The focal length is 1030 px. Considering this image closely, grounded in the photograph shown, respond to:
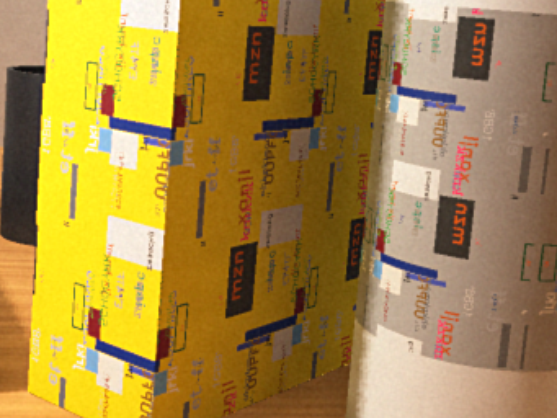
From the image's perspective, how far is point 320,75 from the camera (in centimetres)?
39.2

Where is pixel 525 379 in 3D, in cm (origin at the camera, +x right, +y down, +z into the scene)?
(8.0, 5.5, 34.3)

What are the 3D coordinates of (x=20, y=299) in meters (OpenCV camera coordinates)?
(-0.124, 0.044, 0.497)

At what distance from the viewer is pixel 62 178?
0.364 metres

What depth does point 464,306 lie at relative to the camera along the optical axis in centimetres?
34.0

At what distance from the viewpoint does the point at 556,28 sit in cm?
31.9

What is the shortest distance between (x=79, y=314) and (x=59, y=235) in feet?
0.094

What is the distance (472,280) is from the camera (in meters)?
0.338

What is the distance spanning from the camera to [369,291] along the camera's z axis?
1.203 feet

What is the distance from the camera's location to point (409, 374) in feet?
1.158

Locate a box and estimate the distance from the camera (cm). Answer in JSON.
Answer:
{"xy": [201, 134], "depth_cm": 34.3}

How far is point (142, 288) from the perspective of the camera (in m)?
0.346
